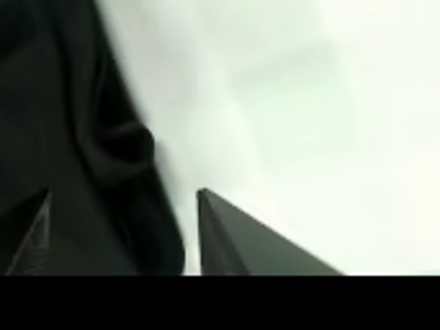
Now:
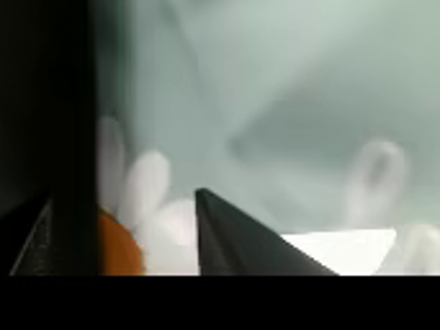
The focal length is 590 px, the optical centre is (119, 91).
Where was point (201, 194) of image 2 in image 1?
on the gripper
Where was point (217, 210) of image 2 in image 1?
on the gripper
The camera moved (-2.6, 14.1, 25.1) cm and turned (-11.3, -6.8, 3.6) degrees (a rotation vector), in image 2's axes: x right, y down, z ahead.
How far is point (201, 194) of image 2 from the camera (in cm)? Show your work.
In image 1: it moves with the camera, so can't triangulate
Depth ~ 18.9 cm
